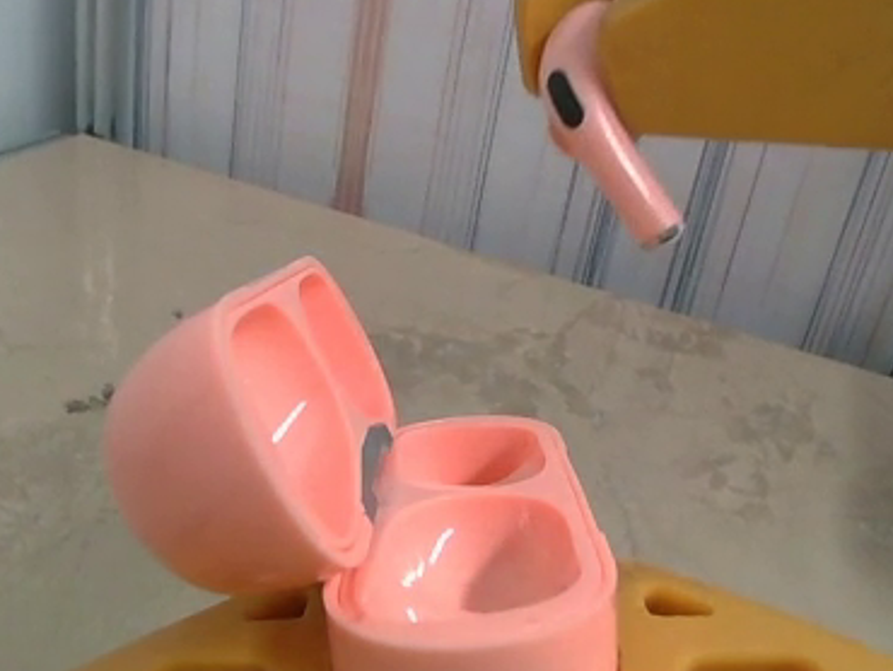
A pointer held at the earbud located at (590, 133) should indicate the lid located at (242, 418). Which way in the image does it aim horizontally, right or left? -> Left.
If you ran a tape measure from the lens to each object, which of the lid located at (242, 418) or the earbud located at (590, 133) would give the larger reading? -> The earbud.
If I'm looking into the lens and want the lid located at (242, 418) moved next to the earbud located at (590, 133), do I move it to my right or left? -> Left.
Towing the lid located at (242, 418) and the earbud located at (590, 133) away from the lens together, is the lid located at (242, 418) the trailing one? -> Yes.
